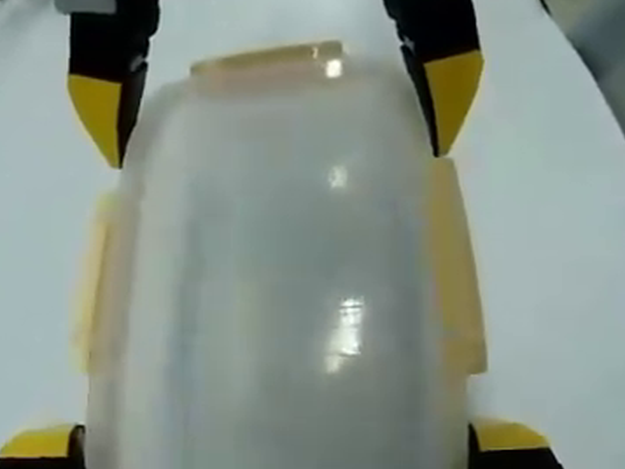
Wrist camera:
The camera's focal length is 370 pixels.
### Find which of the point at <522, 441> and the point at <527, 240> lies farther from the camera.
point at <527, 240>

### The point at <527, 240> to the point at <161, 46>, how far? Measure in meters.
0.297

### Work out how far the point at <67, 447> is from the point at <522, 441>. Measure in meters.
0.124

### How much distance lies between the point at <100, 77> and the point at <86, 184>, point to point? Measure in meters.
0.135

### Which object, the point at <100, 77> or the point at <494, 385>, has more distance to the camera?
point at <494, 385>

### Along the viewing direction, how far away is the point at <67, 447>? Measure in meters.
0.070

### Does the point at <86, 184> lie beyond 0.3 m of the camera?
no

